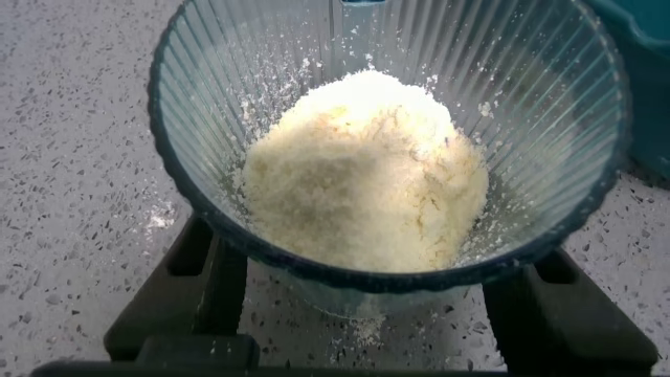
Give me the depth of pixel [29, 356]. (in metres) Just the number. 0.139
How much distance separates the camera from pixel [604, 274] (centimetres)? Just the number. 14.7
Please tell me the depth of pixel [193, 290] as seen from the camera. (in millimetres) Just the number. 74
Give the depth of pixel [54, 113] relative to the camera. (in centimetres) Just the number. 19.9
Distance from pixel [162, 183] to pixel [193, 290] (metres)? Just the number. 0.118
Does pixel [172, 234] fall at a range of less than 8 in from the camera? Yep
